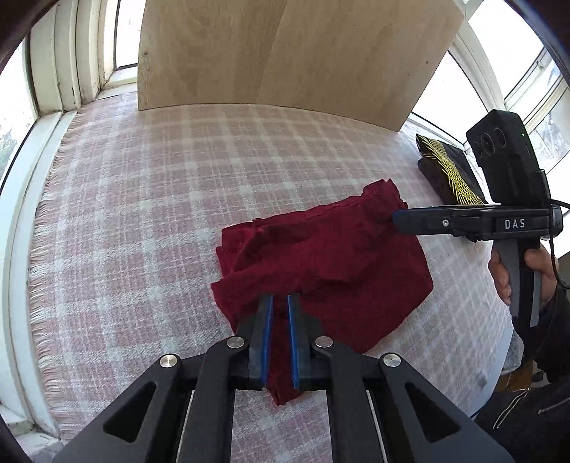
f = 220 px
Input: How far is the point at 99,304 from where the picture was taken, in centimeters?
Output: 12 centimeters or so.
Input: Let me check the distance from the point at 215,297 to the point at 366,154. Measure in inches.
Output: About 12 inches apart.
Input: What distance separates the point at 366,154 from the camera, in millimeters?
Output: Maybe 320 millimeters.
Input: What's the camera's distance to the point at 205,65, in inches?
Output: Maybe 8 inches.
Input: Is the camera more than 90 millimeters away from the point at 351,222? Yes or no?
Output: Yes
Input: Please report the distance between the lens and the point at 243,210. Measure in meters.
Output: 0.20 meters, roughly.
